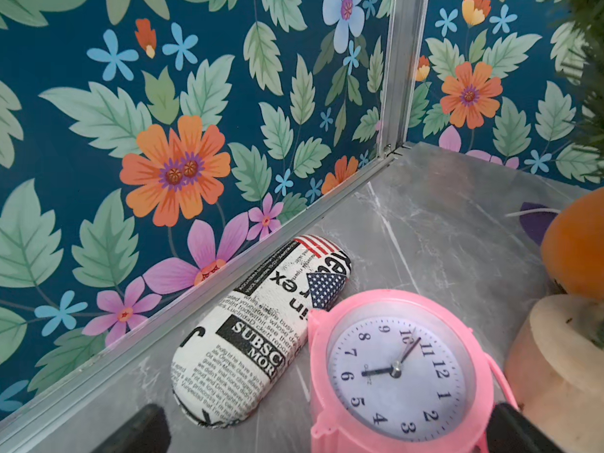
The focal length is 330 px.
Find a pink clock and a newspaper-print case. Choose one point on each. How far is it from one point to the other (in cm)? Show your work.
Pink clock: at (399, 384), depth ≈ 18.4 cm
Newspaper-print case: at (254, 335), depth ≈ 21.3 cm
Gap across the image ≈ 8.9 cm
Depth gap = 21.3 - 18.4 = 2.9 cm
Straight-line distance = sqrt(gap across the image^2 + depth gap^2) = sqrt(8.9^2 + 2.9^2) = 9.4 cm
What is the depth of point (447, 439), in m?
0.161
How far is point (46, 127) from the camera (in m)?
0.207
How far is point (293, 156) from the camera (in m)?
0.400
